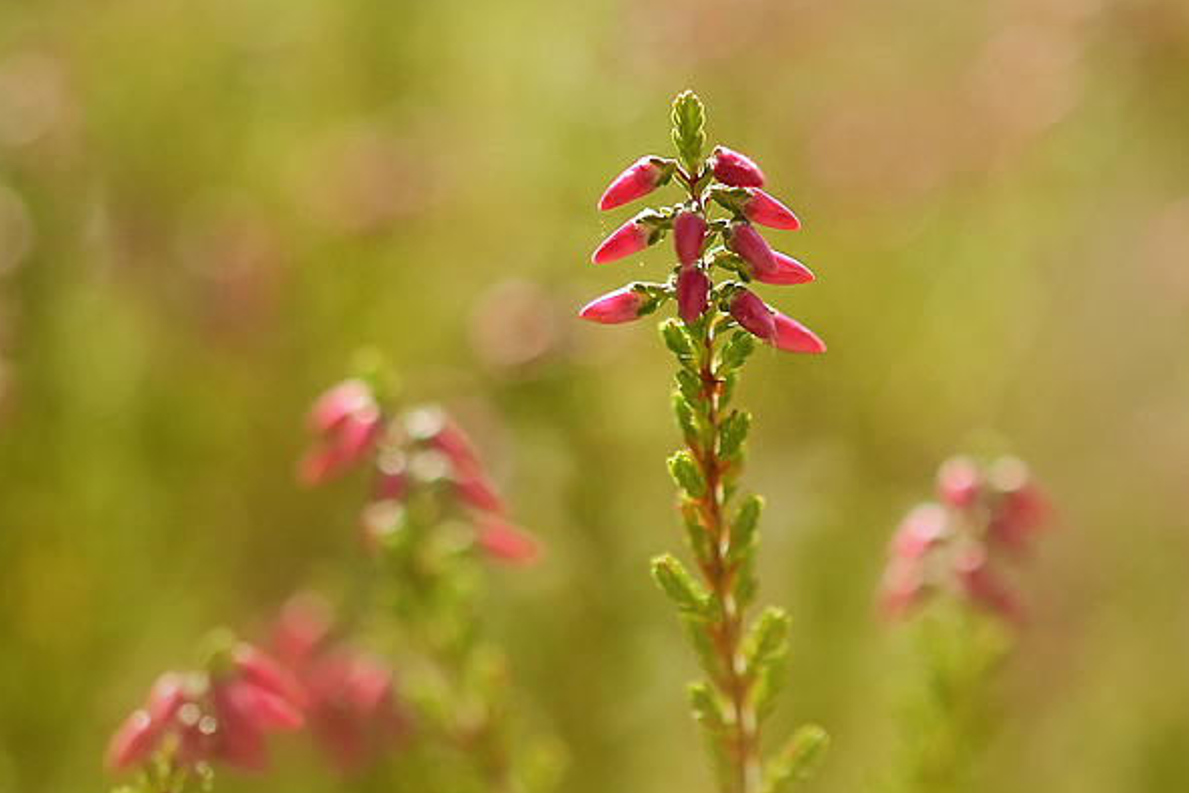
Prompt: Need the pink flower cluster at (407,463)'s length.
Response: 1.9 cm.

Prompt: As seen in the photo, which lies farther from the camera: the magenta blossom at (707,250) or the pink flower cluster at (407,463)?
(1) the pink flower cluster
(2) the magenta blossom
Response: (1)

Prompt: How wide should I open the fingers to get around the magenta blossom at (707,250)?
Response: 1.5 cm.

